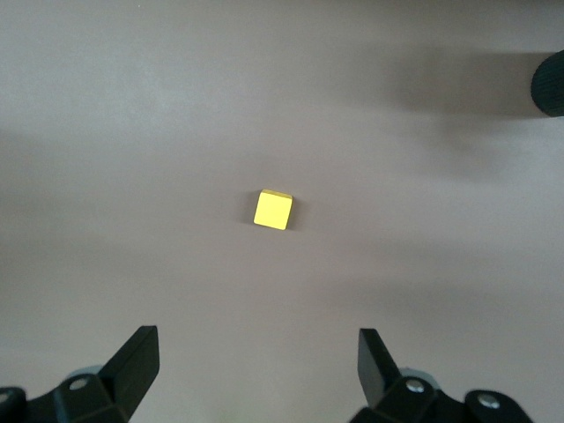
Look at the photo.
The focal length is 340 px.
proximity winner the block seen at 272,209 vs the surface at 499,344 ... the block seen at 272,209
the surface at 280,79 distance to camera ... 53.1 centimetres
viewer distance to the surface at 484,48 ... 51.4 centimetres
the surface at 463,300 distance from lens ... 58.6 centimetres
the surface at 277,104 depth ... 53.8 centimetres
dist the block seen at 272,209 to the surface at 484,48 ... 40.4 centimetres
